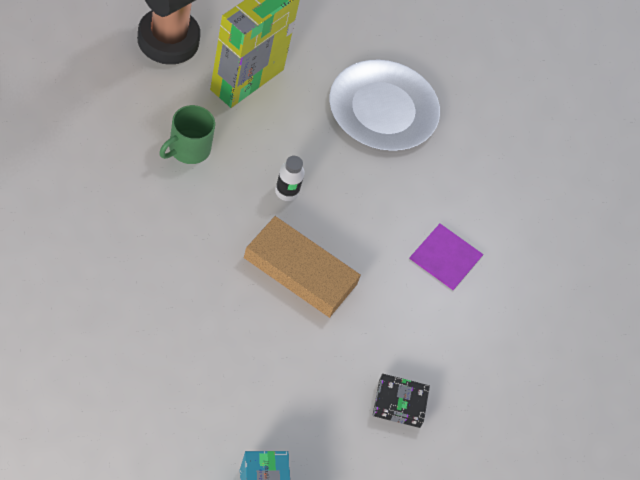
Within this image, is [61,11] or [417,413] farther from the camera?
[61,11]

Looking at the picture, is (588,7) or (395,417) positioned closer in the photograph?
(395,417)

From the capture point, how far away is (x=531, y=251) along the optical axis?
102.14 inches

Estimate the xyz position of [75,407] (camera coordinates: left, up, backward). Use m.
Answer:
(0.395, -0.270, -2.286)

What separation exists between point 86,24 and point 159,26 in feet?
0.535

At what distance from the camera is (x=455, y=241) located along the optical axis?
2.572 metres

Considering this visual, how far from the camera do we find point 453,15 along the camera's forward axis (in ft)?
9.407

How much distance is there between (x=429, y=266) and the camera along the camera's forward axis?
8.314 feet

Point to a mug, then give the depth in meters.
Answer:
(190, 135), 2.600 meters

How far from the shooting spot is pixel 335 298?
2430 mm

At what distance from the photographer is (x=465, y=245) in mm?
2571

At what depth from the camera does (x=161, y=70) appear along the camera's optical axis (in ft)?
8.767

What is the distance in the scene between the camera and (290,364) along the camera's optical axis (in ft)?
7.845

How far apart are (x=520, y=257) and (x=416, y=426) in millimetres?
409

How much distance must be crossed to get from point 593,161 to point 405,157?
1.224 feet

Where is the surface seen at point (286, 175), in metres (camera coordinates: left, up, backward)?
(0.059, 0.114, -2.507)

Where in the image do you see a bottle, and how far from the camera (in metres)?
(290,179), 2.509 metres

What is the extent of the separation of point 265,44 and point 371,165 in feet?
0.979

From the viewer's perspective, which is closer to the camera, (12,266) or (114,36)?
(12,266)
